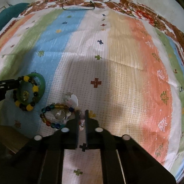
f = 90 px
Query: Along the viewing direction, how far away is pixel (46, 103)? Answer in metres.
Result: 0.142m
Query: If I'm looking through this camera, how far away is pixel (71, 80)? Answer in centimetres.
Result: 15.8cm
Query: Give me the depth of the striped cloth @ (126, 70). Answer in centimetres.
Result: 17.5cm
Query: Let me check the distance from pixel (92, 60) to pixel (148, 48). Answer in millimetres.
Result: 214mm
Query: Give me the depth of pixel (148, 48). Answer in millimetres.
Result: 222mm
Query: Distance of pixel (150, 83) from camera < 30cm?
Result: yes
